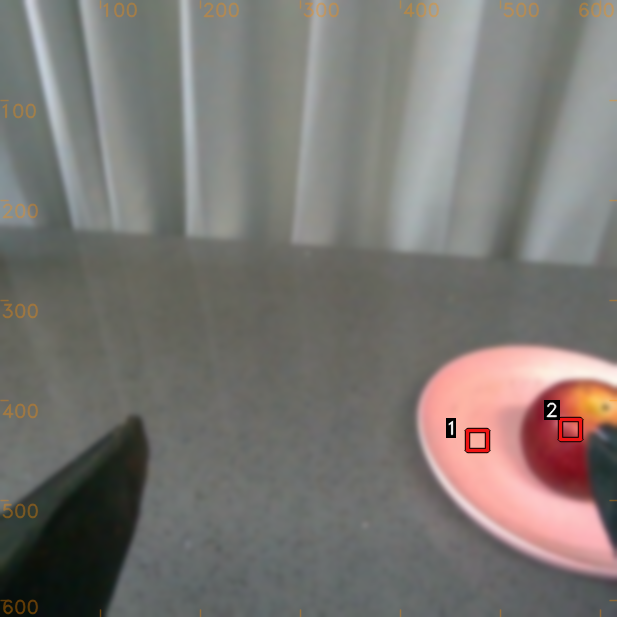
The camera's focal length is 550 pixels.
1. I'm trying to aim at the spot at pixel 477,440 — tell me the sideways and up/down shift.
Translate 4.8 inches to the right and 8.8 inches down.
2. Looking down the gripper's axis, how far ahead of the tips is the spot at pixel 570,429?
I'd say 7.8 inches.
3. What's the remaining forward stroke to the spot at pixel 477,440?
9.8 inches more.
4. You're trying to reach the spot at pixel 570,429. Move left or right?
From what I can see, right.
